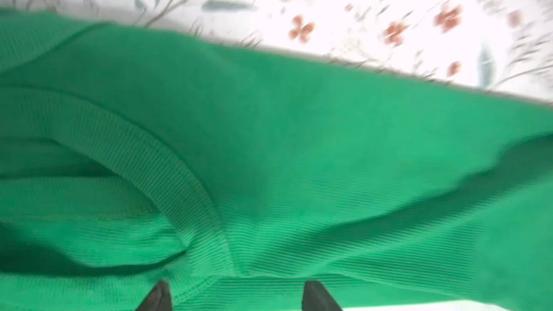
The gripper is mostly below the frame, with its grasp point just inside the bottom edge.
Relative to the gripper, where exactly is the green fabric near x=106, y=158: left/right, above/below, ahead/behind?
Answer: Left by 6.4 cm, up by 2.8 cm, forward by 5.0 cm.
